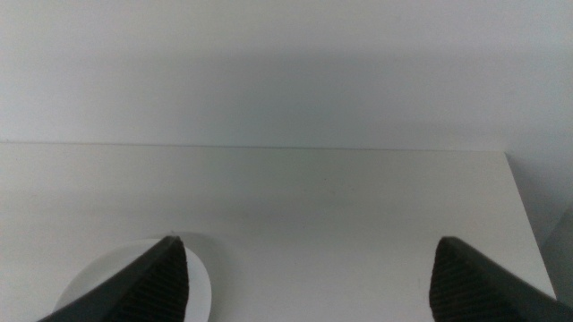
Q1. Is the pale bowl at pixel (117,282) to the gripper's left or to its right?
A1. left

